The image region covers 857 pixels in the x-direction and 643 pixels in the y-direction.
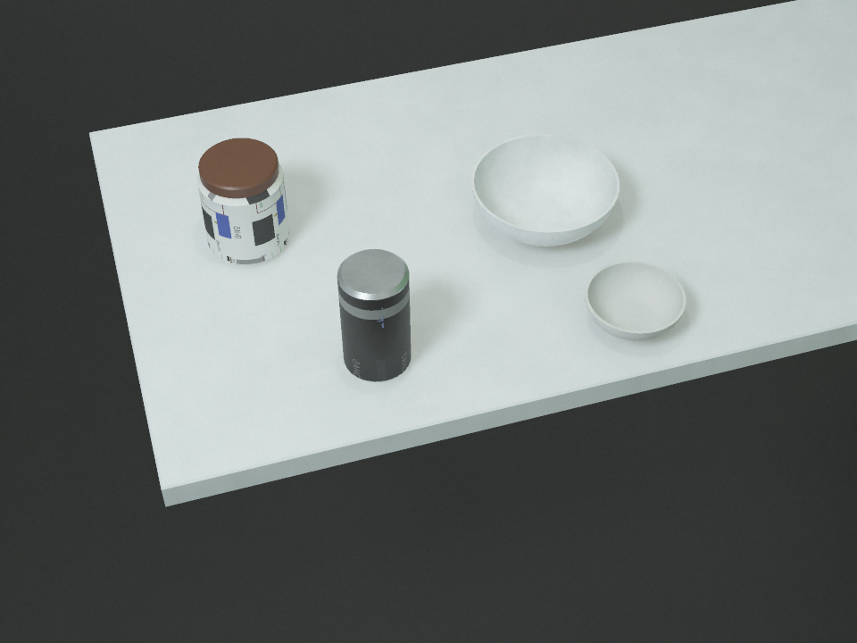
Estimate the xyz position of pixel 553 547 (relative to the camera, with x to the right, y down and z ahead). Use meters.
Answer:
(0.180, 0.327, 1.965)

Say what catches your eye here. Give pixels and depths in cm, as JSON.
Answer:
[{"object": "jar", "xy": [243, 201], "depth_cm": 135.3}]

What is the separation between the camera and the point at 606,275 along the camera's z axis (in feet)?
4.507

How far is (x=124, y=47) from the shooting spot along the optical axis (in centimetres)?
279.5

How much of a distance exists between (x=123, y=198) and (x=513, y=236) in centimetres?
43.5

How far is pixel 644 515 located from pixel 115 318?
933 millimetres

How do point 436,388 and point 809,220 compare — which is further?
point 809,220

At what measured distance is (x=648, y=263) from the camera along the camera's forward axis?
1.373 m

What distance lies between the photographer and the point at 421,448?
6.851 feet

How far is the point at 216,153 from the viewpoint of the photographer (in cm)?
137.8

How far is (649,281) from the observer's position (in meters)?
1.378

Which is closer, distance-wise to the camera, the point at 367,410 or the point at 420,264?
the point at 367,410

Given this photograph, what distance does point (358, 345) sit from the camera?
1272 millimetres

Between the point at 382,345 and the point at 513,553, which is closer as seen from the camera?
the point at 382,345

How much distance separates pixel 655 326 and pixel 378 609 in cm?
73.6

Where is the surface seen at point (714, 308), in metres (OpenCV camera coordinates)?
(0.289, -0.013, 1.375)

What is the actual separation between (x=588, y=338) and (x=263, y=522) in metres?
0.813

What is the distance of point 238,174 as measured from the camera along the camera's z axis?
1.355 metres
